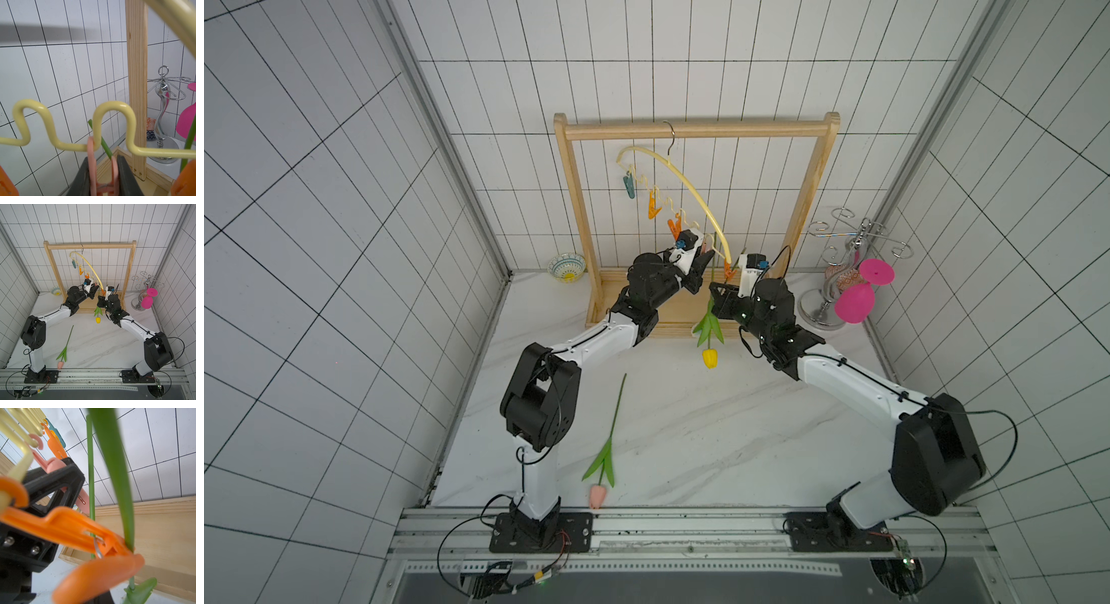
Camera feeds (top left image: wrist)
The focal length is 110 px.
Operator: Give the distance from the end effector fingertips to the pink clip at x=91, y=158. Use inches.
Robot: 1.0
